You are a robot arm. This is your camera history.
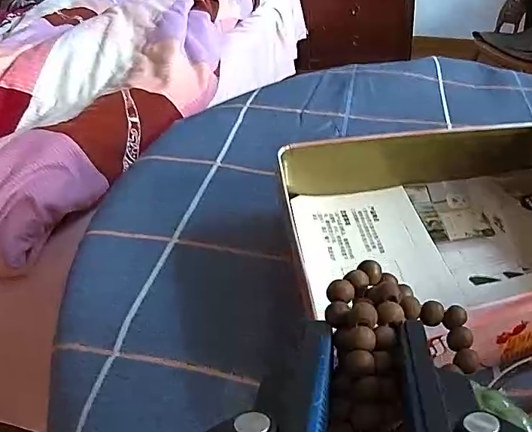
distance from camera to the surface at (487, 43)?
115.9 cm
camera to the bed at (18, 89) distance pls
71.3 cm
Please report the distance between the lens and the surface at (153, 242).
28.1 cm
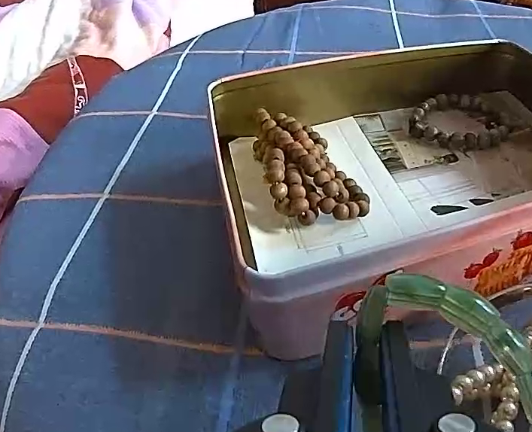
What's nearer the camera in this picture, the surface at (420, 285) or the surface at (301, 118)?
The surface at (420, 285)
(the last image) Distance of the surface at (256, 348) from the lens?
17.2 cm
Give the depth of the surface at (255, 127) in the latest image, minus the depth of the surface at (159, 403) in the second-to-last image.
8.3 cm
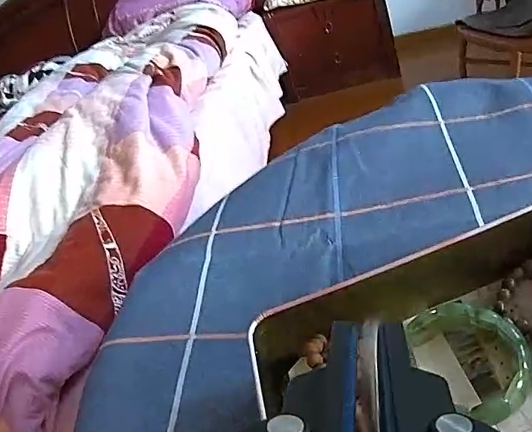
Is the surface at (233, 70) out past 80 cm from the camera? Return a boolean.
True
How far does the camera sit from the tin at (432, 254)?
20.0 cm
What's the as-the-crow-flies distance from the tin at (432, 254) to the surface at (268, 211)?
15.7 cm
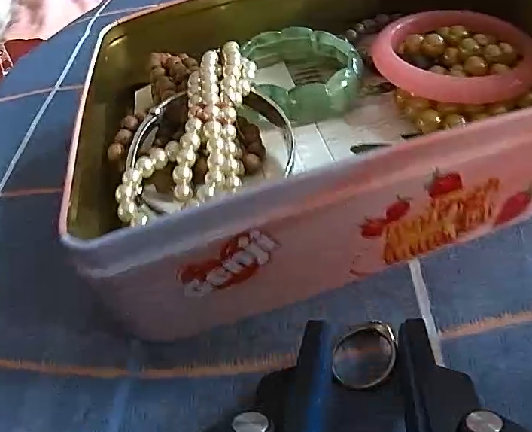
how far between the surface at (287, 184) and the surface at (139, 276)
4.4 cm
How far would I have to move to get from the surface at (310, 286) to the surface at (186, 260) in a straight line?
3.9 cm
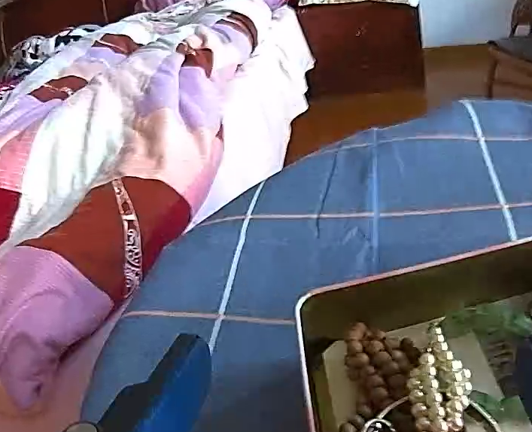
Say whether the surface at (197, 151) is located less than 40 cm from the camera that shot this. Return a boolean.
False
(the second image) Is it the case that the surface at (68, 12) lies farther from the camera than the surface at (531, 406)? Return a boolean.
True
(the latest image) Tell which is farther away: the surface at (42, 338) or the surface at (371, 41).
The surface at (371, 41)
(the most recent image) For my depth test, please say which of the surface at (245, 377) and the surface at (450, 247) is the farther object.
The surface at (450, 247)
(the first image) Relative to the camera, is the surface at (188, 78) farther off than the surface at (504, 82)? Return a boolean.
True
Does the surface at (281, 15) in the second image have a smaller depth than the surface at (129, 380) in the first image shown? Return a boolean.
False
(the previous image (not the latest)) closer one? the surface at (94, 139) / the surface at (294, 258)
The surface at (294, 258)
